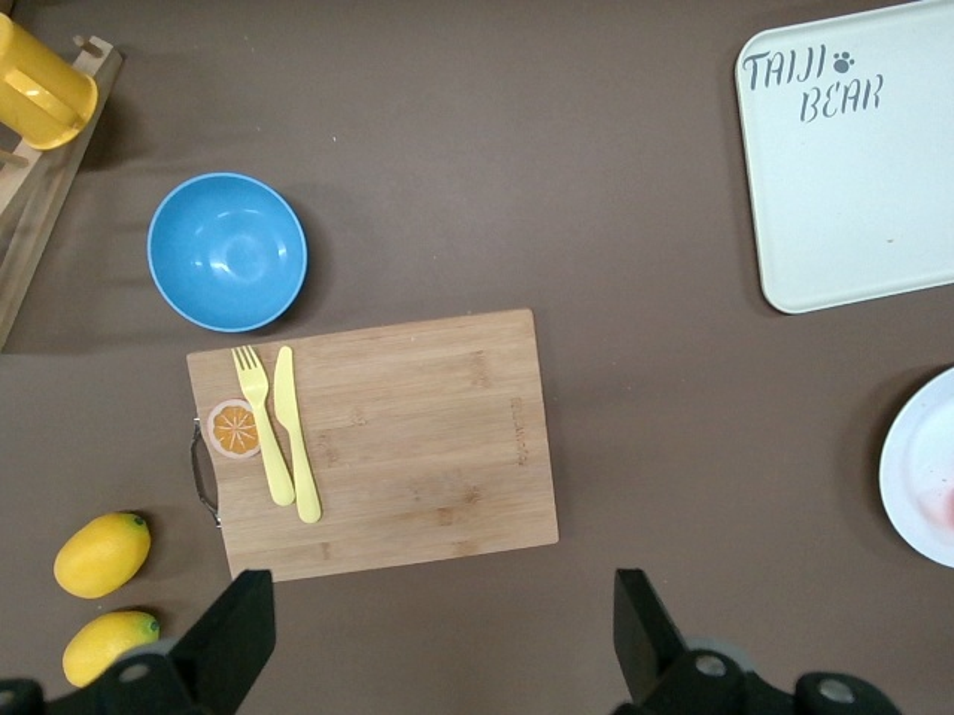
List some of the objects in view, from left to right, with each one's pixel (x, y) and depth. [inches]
1. wooden mug rack: [35, 185], 19.4 in
2. yellow mug: [43, 99], 17.0 in
3. yellow lemon: [102, 556], 20.5 in
4. yellow lemon: [108, 636], 21.2 in
5. blue bowl: [227, 252], 20.9 in
6. yellow fork: [252, 377], 21.4 in
7. yellow knife: [286, 410], 21.7 in
8. wooden cutting board: [427, 441], 22.1 in
9. white tray: [848, 121], 21.8 in
10. white plate: [917, 458], 23.2 in

